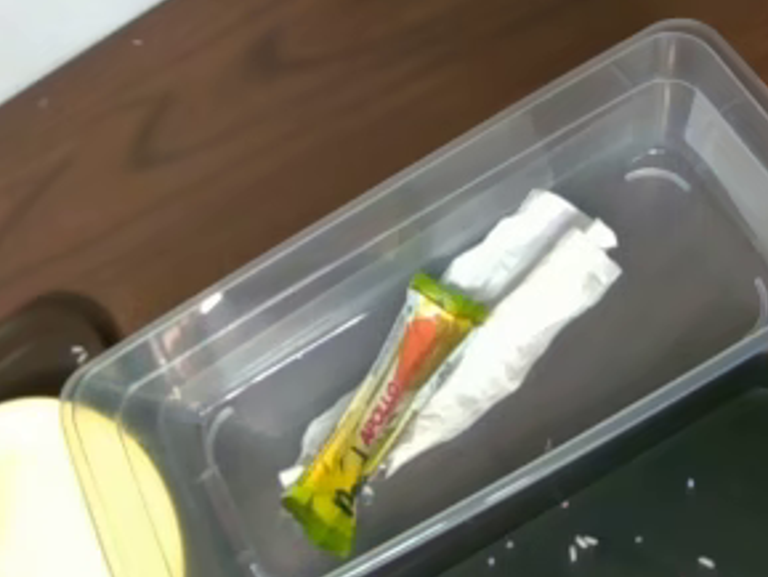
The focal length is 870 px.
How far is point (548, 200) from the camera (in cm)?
43.0
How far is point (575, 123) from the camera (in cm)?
39.6
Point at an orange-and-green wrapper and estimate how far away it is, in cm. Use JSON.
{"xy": [439, 317], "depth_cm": 42.3}
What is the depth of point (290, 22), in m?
0.527
